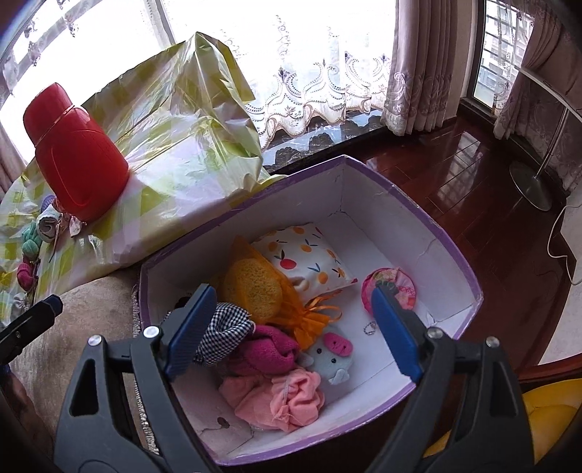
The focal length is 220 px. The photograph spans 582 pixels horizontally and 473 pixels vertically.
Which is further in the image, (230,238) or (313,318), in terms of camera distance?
(230,238)

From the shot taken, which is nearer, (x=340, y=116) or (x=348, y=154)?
(x=340, y=116)

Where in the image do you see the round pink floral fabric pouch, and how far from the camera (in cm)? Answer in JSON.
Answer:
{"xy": [403, 292], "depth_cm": 25.2}

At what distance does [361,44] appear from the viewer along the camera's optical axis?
2.428ft

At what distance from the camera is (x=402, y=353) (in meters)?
0.07

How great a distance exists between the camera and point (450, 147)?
1.11m

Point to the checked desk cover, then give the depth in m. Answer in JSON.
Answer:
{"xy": [174, 146], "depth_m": 0.312}

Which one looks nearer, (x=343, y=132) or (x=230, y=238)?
(x=230, y=238)

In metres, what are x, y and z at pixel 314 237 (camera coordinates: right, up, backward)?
(0.028, -0.015, -0.308)

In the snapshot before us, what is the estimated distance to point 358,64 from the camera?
84.3cm

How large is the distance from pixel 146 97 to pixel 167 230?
0.50 m

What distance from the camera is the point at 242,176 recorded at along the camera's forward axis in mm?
235

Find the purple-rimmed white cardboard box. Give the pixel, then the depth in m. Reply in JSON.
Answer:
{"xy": [450, 251], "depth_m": 0.188}

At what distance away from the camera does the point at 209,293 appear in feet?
0.34

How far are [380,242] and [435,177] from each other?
0.98 meters

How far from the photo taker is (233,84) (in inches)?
11.55

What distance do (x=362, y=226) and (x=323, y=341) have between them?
18.1 centimetres

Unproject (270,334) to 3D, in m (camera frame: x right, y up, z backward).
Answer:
(-0.022, -0.104, -0.198)

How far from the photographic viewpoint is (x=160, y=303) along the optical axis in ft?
0.76

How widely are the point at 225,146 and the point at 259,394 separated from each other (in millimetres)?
308
